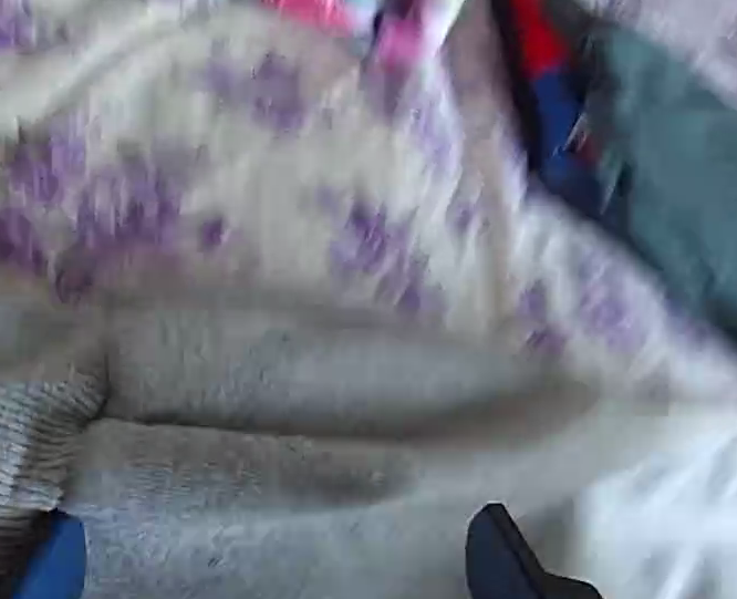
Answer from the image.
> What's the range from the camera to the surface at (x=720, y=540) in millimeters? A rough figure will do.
Its depth is about 325 mm.
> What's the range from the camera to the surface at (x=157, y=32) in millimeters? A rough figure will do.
Its depth is about 220 mm.
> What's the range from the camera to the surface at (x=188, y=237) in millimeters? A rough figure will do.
Its depth is about 182 mm.
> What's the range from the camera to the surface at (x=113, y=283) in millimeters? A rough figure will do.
Its depth is about 161 mm.
